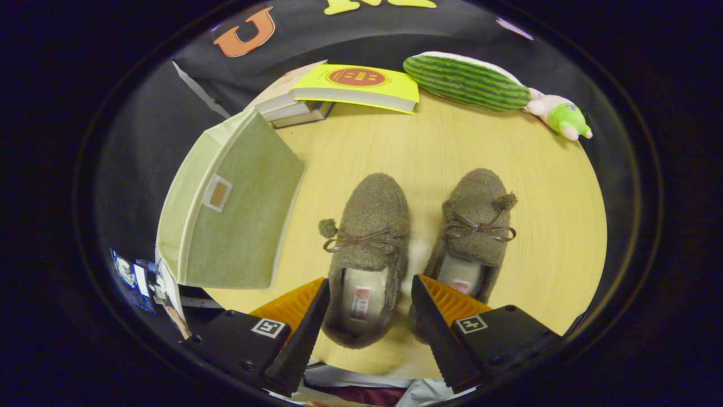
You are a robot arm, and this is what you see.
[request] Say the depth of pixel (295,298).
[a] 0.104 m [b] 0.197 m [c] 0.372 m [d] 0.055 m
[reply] [a]
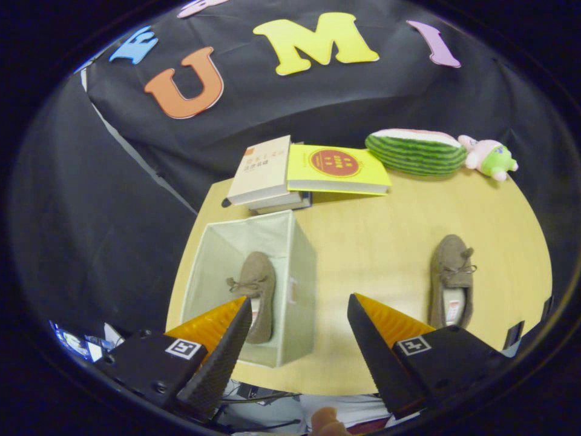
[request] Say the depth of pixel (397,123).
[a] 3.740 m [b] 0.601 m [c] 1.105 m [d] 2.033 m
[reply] [b]
